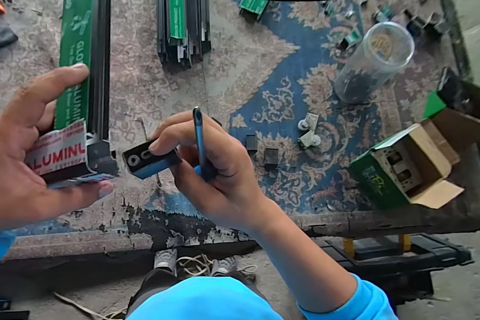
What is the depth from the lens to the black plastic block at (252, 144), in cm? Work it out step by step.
Edges: (251, 134), (251, 152)
Actual size across the view: about 4.6 cm
Size in the image = 152 - 134 = 18 px
Focal length: about 250 px
Distance = focal length * actual size / size in the image = 250 * 4.6 / 18 = 63.9 cm
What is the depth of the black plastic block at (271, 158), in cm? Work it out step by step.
Edges: (271, 148), (271, 169)
Actual size across the view: about 5.3 cm
Size in the image = 169 - 148 = 21 px
Distance = focal length * actual size / size in the image = 250 * 5.3 / 21 = 63.1 cm
